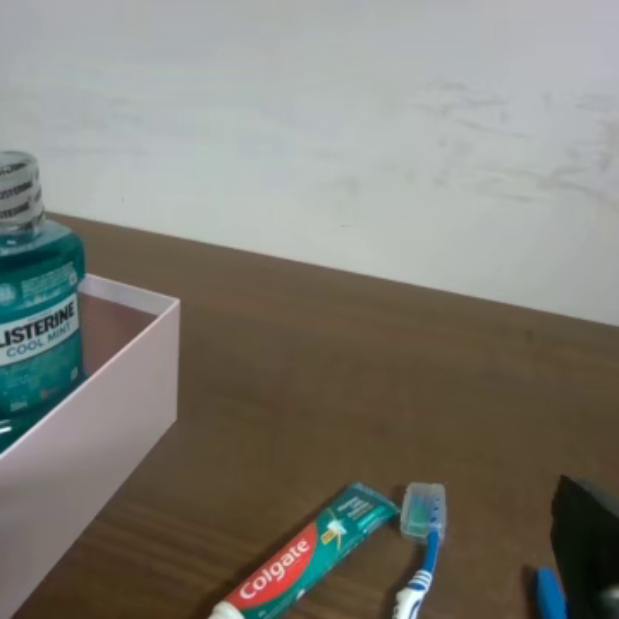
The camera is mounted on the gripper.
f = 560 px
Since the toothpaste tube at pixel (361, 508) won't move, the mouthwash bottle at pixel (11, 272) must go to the right in the image to meet it.
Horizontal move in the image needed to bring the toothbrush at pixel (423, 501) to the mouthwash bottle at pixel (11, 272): left.
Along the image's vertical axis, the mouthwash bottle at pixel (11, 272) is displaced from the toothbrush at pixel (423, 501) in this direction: up.
